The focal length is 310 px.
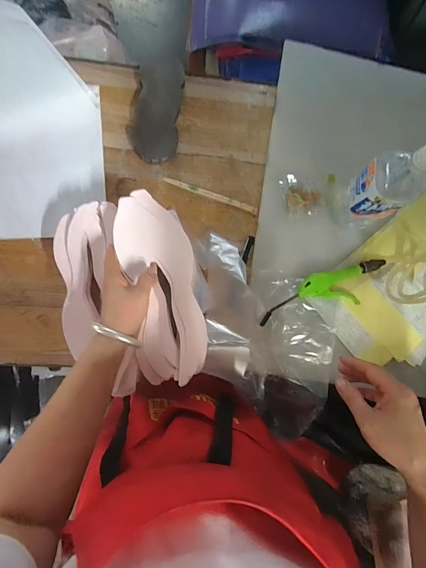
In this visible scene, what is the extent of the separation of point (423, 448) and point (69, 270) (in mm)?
486

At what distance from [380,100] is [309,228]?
1.225ft

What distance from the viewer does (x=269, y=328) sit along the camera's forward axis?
1.855 feet

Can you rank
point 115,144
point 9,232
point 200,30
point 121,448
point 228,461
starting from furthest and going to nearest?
point 200,30 → point 115,144 → point 9,232 → point 121,448 → point 228,461

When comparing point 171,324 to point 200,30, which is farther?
point 200,30

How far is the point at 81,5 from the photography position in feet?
3.813

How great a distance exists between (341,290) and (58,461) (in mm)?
509

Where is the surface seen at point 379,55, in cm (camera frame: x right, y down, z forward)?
(53.0, -72.5, 98.3)

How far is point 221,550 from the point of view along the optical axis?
21.8 centimetres

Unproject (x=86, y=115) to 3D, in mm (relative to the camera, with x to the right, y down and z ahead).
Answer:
(-232, -309, 567)

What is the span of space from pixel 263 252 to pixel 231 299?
0.117 meters

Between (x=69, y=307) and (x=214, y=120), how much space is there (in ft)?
1.506

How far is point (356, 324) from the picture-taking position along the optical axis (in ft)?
1.922

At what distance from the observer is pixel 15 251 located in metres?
0.553

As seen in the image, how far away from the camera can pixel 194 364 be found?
1.540 feet

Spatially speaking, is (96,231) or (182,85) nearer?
(96,231)

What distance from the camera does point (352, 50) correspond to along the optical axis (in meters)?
0.987

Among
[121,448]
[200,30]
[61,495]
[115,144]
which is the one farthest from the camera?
[200,30]

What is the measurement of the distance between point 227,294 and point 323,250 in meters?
0.211

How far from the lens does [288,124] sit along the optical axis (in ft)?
2.168

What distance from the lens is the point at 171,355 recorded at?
47.3 cm

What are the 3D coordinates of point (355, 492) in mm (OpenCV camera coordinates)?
(186, 271, 403)

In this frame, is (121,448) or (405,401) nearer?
(405,401)
